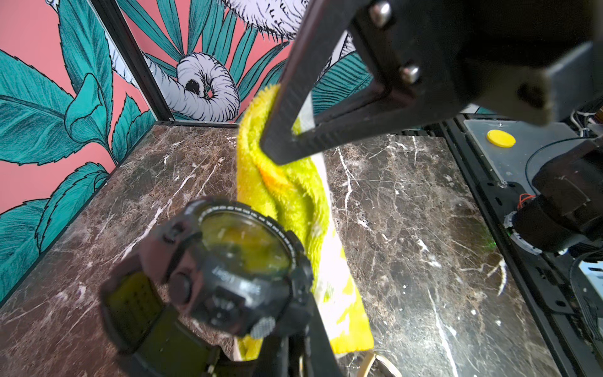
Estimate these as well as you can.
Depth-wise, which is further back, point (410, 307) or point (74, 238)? point (74, 238)
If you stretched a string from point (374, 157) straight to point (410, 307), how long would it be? 26.6 cm
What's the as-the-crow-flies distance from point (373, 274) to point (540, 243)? 22.9 cm
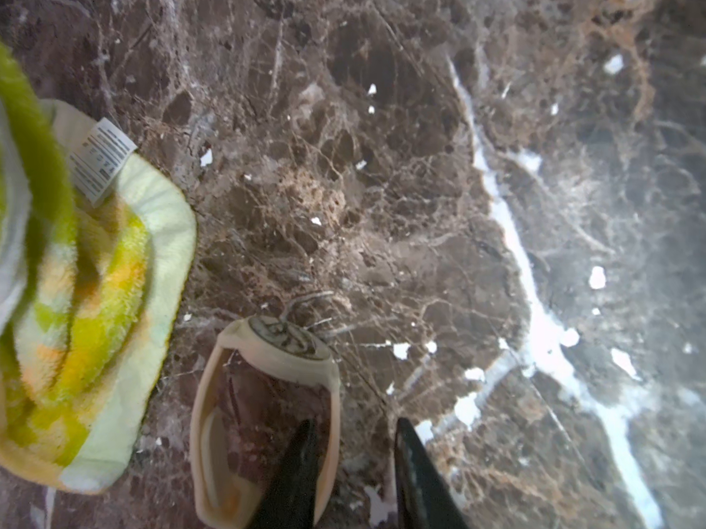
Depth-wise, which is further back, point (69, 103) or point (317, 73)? point (69, 103)
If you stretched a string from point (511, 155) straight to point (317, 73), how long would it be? 8.5 cm
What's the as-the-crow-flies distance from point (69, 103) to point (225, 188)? 11.6 cm
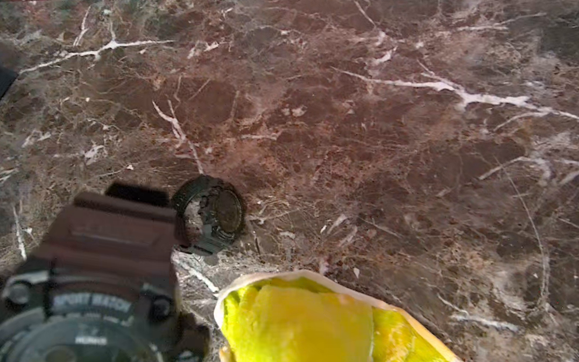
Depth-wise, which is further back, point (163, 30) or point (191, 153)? point (163, 30)
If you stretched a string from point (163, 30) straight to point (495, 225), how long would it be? 46.2 cm
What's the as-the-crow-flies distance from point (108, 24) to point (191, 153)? 26.8 cm
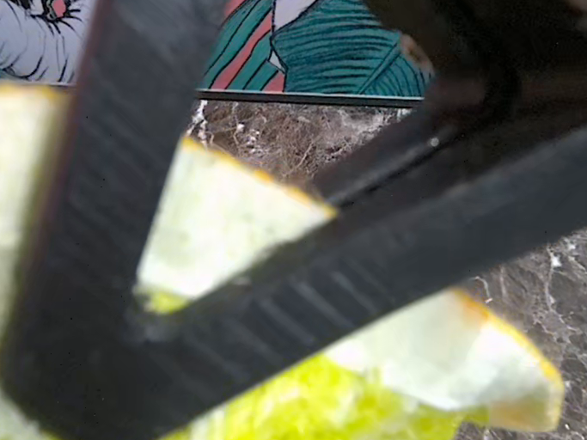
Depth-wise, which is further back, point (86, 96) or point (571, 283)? point (571, 283)
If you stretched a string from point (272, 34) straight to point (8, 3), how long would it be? 26.9 cm
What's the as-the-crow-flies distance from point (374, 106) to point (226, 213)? 48.2 cm
